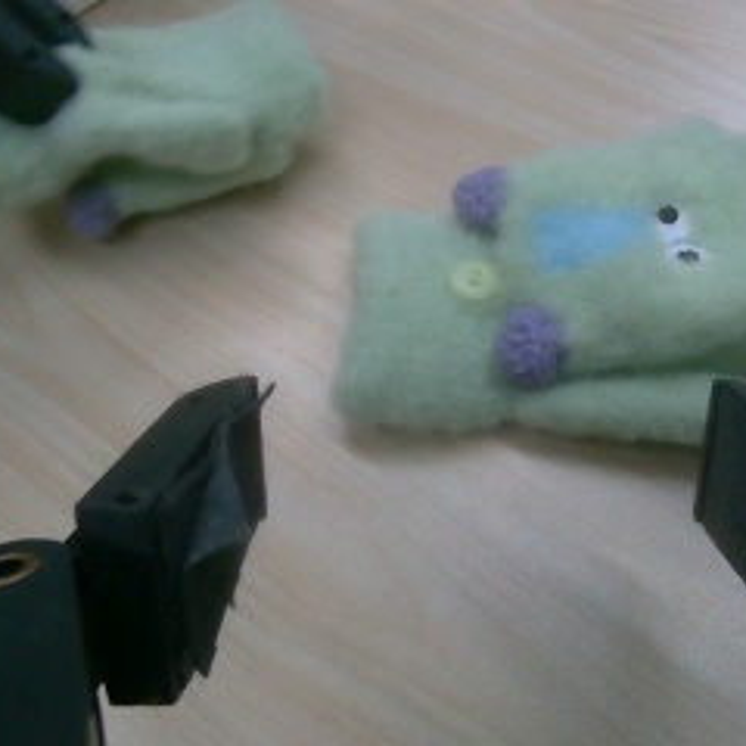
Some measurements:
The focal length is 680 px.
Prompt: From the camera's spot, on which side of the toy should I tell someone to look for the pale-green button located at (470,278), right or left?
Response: left

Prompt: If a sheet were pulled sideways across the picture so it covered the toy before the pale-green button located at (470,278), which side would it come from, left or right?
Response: right

